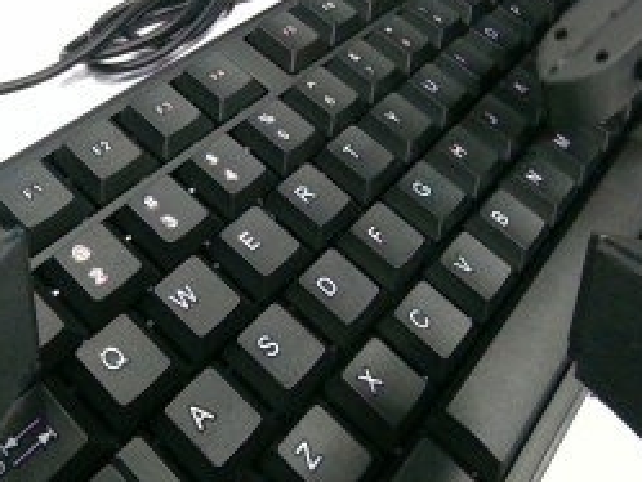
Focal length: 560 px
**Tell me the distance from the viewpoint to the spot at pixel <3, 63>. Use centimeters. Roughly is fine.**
About 16 cm.

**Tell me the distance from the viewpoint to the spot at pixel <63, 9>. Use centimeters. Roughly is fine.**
About 17 cm.

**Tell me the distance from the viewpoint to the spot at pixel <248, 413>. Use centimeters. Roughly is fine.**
About 10 cm.

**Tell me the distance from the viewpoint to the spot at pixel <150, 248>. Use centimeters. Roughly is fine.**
About 12 cm.

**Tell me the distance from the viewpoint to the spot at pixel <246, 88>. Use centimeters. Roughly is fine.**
About 14 cm.

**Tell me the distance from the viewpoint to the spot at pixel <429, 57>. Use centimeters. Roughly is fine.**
About 18 cm.

